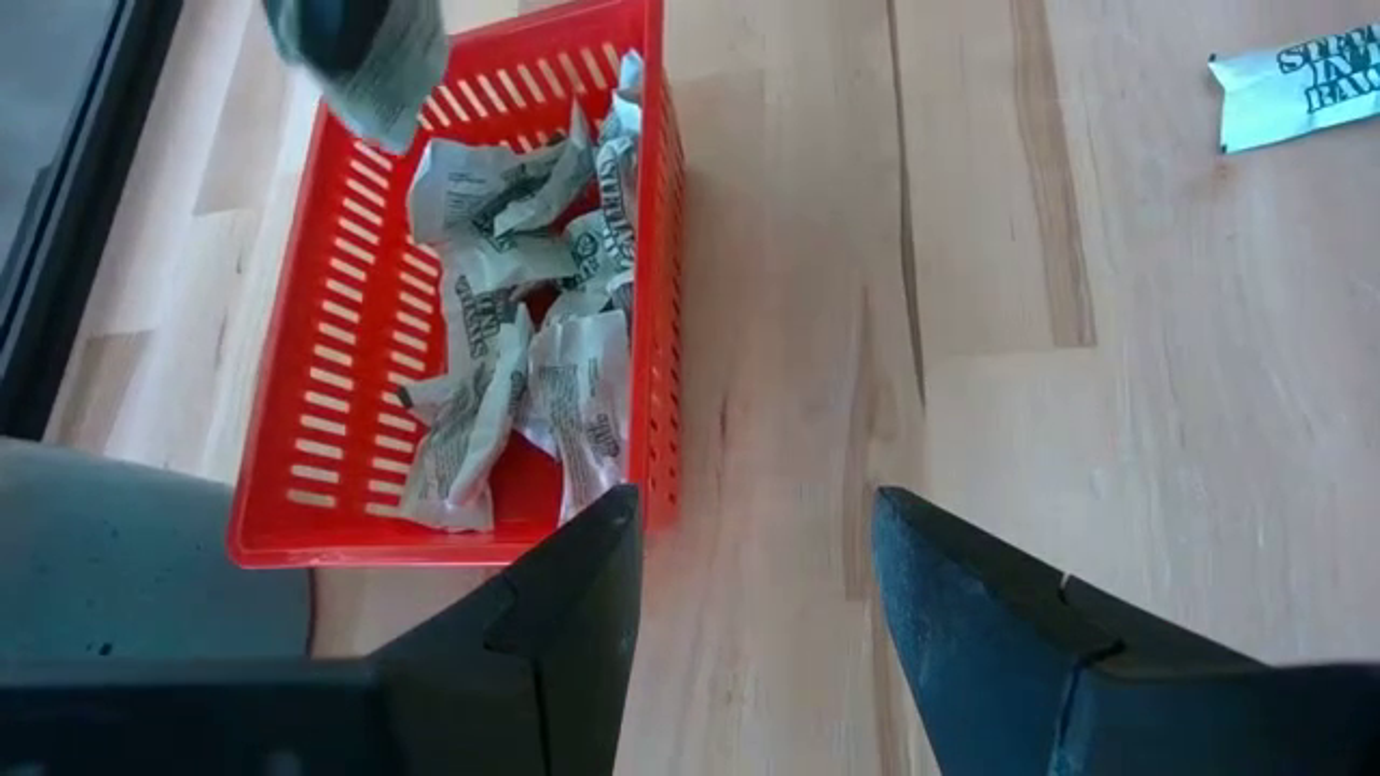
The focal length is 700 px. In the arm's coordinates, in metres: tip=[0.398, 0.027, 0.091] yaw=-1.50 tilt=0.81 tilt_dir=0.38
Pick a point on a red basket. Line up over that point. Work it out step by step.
Red basket: pixel (356, 333)
Where the gripper would land: (830, 589)
Offset right in the picture ≈ -0.133 m
Offset up in the picture ≈ 0.076 m
Picture right, in the arm's axes = (cos(yaw), sin(yaw)) = (cos(-1.50), sin(-1.50)) = (0.071, -0.997)
Picture up, in the arm's axes = (-sin(yaw), cos(yaw)) = (0.997, 0.071)
Move = offset right × picture right + offset up × picture up = -0.133 × (0.071, -0.997) + 0.076 × (0.997, 0.071) = (0.066, 0.138) m
New position = tip + move = (0.398, 0.027) + (0.066, 0.138) = (0.464, 0.165) m
Length of the move = √(0.066² + 0.138²) = 0.153 m
Lined up before moving (within 0.02 m)? 0.153 ≥ 0.02, so no
